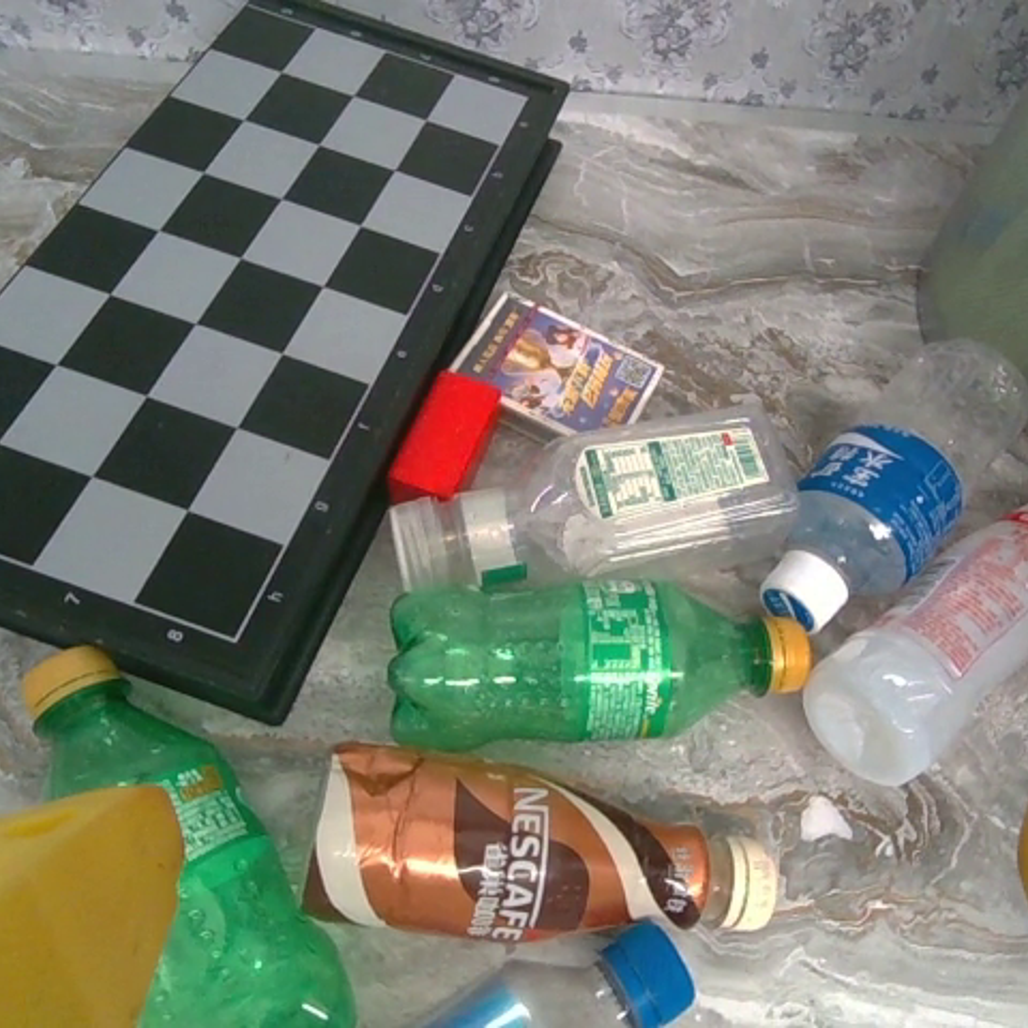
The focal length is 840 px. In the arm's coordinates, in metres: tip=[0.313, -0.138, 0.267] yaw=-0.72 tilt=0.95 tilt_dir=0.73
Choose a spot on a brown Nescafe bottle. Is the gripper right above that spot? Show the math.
Brown Nescafe bottle: at (510, 847)
Spot straight below the gripper: (495, 919)
Gap right in the image ≈ 0.003 m
Gap up in the image ≈ 0.020 m
Image right, in the arm's axes = (cos(yaw), sin(yaw)) = (cos(-0.72), sin(-0.72)) = (0.752, -0.659)
Image up, in the arm's axes = (-sin(yaw), cos(yaw)) = (0.659, 0.752)
Move = gap right · image right + gap up · image up = 0.003 · (0.752, -0.659) + 0.020 · (0.659, 0.752) = (0.015, 0.013) m
Target = tip + move = (0.313, -0.138) + (0.015, 0.013) = (0.328, -0.125) m
Length of the move = √(0.015² + 0.013²) = 0.01985 m
Lined up (within 0.02 m)? 0.01985 < 0.02, so yes
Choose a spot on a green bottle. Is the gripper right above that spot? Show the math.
Green bottle: at (575, 652)
Spot straight below the gripper: (495, 919)
Gap right in the image ≈ 0.023 m
Gap up in the image ≈ 0.085 m
Image right, in the arm's axes = (cos(yaw), sin(yaw)) = (cos(-0.72), sin(-0.72)) = (0.752, -0.659)
Image up, in the arm's axes = (-sin(yaw), cos(yaw)) = (0.659, 0.752)
Move = gap right · image right + gap up · image up = 0.023 · (0.752, -0.659) + 0.085 · (0.659, 0.752) = (0.073, 0.049) m
Target = tip + move = (0.313, -0.138) + (0.073, 0.049) = (0.386, -0.089) m
Length of the move = √(0.073² + 0.049²) = 0.088 m
Lined up (within 0.02 m)? 0.088 ≥ 0.02, so no
